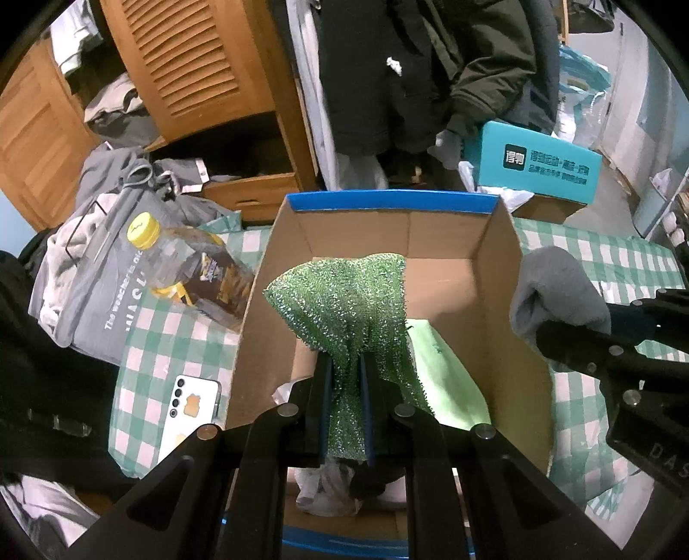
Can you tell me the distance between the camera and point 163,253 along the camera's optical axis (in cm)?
19.1

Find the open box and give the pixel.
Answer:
[495,275]

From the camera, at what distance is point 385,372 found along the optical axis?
12.7cm

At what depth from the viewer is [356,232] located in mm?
303

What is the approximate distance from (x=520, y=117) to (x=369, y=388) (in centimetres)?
60.1

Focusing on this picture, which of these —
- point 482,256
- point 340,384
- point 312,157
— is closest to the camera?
point 340,384

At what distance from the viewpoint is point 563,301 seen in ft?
0.278

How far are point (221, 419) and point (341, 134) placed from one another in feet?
1.765

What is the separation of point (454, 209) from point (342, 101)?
0.349 meters

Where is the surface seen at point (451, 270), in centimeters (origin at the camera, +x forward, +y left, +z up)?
(31.7, -13.9, 2.6)

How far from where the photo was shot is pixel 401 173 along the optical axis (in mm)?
798

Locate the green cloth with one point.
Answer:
(349, 301)

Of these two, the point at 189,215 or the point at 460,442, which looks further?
the point at 189,215

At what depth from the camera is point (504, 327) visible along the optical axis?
22.0 cm

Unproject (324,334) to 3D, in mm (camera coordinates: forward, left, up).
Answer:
(119, 9, -20)

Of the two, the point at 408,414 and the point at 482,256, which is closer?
the point at 408,414

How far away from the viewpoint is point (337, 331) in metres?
0.121

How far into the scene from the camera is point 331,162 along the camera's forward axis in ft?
2.006

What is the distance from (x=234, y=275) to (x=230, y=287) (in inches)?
0.60
